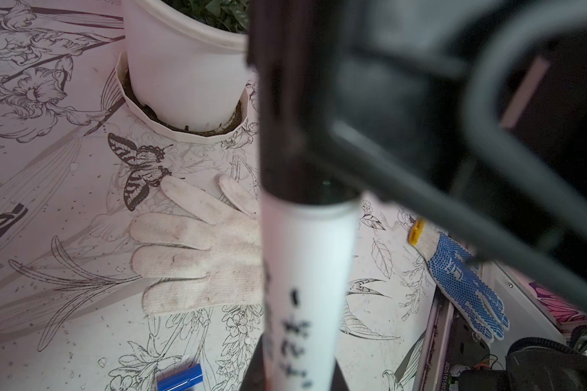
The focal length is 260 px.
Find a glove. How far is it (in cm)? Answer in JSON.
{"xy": [206, 252], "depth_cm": 27.0}
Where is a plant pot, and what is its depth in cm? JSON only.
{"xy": [189, 74], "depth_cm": 25.5}
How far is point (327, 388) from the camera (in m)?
0.064
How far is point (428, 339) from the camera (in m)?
0.362
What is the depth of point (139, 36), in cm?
22.3
